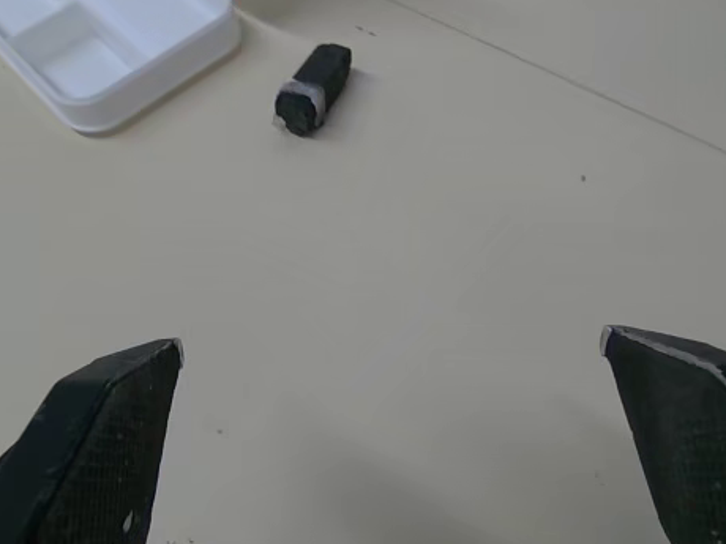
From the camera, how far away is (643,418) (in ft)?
0.30

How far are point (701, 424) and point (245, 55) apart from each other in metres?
0.25

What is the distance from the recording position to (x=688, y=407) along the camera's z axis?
80 mm

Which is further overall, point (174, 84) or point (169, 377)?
point (174, 84)

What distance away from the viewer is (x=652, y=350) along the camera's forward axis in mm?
89

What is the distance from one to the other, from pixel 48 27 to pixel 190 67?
7.4 cm

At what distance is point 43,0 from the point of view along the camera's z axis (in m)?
0.30

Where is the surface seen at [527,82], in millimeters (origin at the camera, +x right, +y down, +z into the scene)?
(69, -80, 268)

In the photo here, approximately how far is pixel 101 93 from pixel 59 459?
0.700 ft

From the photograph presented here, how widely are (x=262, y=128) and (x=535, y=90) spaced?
115 millimetres

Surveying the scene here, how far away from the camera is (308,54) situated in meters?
0.28

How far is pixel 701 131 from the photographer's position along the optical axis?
254mm

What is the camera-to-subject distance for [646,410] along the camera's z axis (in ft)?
0.30

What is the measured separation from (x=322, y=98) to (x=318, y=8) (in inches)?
3.03

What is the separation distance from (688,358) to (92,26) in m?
0.30

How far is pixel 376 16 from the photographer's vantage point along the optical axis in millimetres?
289

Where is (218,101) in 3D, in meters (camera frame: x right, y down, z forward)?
(-0.061, -0.072, 0.262)

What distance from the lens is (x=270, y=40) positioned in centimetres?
28.2

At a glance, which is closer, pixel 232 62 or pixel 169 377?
pixel 169 377

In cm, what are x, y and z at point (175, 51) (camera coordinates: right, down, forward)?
(-7.7, -9.1, 25.5)
